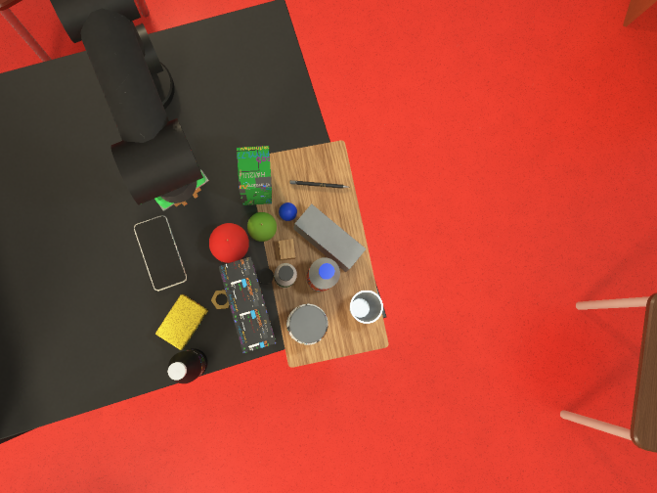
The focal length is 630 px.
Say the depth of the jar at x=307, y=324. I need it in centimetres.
123

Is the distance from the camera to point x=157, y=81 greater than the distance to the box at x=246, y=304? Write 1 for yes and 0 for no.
1

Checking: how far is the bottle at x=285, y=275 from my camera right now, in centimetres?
123

